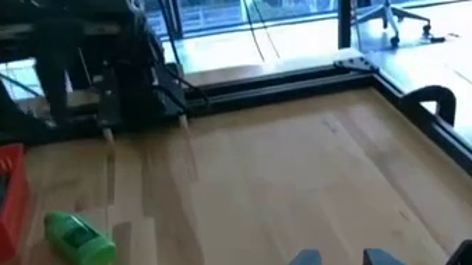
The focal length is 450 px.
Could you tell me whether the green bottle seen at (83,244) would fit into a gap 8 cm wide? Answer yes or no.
Yes.
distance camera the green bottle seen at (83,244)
Approximately 42.7 cm.
